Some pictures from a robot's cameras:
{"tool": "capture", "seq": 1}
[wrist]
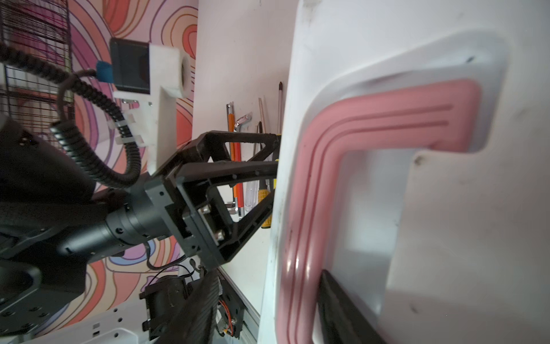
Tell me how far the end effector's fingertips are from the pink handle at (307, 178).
Close to 0.053 metres.

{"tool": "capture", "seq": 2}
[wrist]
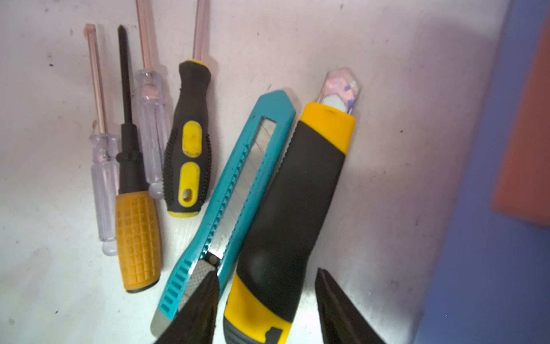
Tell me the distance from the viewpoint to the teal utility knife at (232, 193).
0.123 metres or so.

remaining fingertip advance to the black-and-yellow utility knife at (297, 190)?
The black-and-yellow utility knife at (297, 190) is 0.026 metres ahead.

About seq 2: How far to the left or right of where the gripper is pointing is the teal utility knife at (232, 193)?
About 0.019 metres to the left.

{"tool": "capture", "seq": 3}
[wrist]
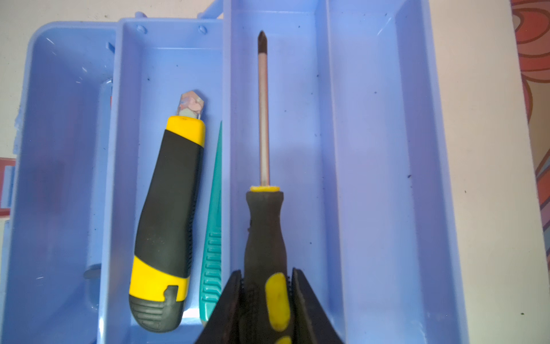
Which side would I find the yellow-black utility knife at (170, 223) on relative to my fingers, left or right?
Hmm, left.

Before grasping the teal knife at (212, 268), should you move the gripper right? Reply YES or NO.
NO

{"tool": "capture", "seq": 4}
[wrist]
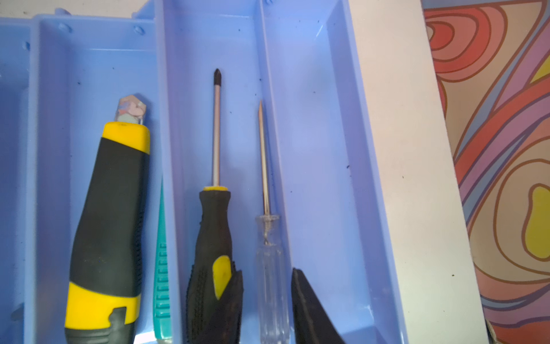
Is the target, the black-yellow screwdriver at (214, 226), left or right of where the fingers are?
The answer is left.

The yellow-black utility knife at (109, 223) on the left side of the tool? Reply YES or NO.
YES

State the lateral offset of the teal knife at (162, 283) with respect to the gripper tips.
0.065 metres to the left or so.

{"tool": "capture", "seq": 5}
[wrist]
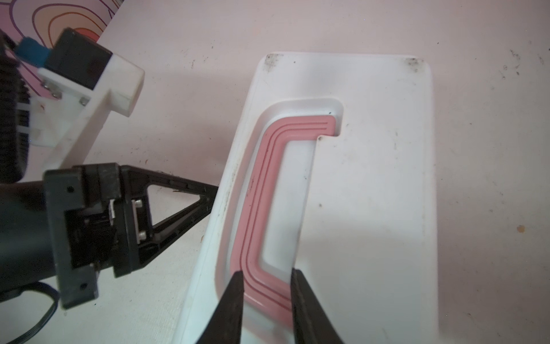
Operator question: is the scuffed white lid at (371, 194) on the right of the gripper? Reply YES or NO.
YES

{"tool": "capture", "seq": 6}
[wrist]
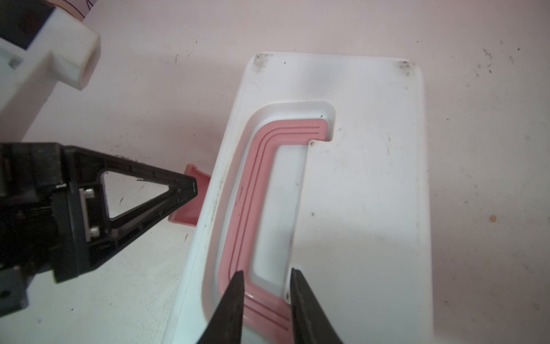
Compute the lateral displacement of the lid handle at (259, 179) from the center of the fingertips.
For the lid handle at (259, 179): 0.002 metres to the left.

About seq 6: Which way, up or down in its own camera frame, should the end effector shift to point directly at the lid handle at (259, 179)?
The answer is up.

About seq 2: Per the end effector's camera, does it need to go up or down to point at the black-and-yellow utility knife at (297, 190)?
Shift up, then it points at the black-and-yellow utility knife at (297, 190).

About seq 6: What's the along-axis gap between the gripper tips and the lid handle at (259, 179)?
About 0.065 metres along the axis.

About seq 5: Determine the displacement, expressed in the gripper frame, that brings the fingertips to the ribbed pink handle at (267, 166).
Approximately 0.004 metres to the right, 0.024 metres up and 0.071 metres forward.

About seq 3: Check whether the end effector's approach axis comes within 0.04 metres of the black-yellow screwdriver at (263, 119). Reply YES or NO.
NO

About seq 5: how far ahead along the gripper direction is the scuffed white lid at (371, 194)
0.038 metres in the pointing direction.

